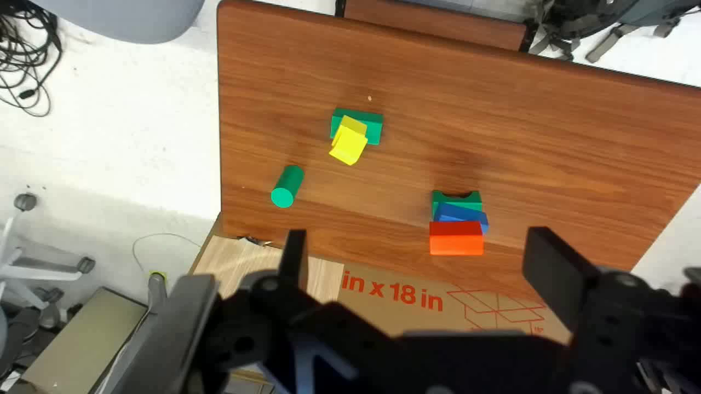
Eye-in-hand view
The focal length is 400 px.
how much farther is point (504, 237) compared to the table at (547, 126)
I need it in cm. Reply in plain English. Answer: Point (504, 237) sits 8.7 cm further back.
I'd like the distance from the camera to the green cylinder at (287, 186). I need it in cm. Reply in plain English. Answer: About 49.7 cm from the camera.
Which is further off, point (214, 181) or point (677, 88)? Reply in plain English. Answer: Point (214, 181) is the more distant one.
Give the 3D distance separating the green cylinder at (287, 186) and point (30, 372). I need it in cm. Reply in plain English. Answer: My estimate is 187.0 cm.
